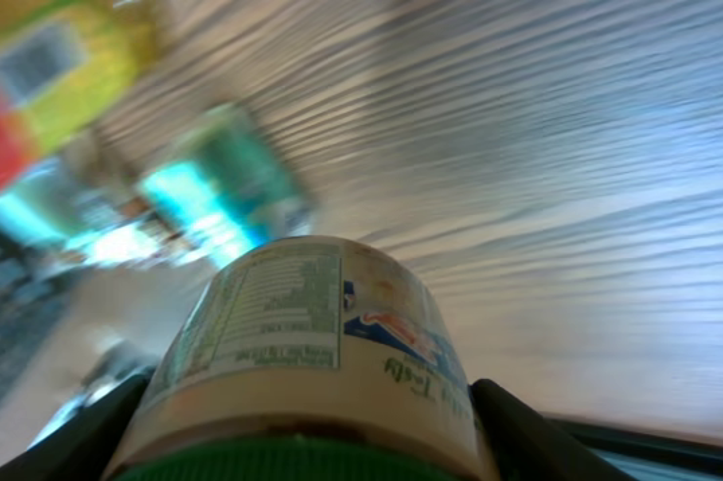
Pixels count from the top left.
Estimate the distance between the camera and the barcode. [millimeters] Digits only.
Answer: 138
how long is the barcode actually, not in the image
[millimeters] Digits only.
Answer: 29
